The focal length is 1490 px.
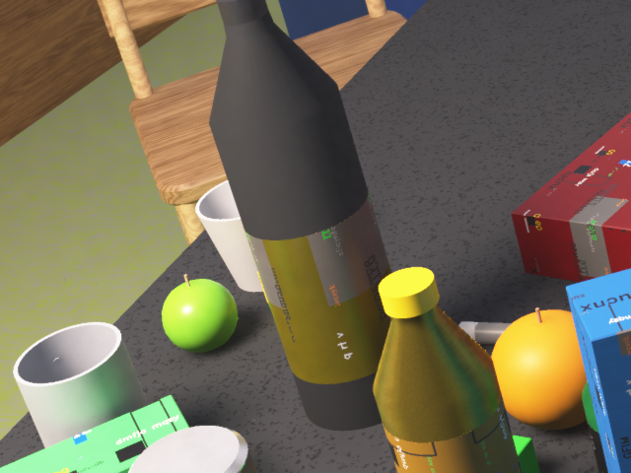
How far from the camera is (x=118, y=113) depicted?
142.91 inches

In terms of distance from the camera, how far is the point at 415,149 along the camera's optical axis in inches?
56.37

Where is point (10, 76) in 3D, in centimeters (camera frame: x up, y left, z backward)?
(39.5, 75.3, -367.3)

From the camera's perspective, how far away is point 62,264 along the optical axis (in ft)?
9.625

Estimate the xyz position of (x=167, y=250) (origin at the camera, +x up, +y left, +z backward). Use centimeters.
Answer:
(-2.7, 28.5, -285.7)

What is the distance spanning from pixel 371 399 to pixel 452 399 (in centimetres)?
24.9

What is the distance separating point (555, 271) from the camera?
114.1cm

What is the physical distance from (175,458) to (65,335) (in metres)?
0.215

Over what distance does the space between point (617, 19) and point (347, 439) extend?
734 millimetres

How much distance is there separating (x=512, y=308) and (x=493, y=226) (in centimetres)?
14.1

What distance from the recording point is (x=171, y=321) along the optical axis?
1.168 metres

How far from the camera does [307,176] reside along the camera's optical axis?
95.2cm

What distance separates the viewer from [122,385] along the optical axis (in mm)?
1002

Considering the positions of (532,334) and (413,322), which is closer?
(413,322)

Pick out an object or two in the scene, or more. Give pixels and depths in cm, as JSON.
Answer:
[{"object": "mug", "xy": [84, 391], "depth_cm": 98.3}]

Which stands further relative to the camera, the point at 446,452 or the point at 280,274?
the point at 280,274

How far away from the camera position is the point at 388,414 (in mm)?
799

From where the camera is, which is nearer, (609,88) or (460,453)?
(460,453)
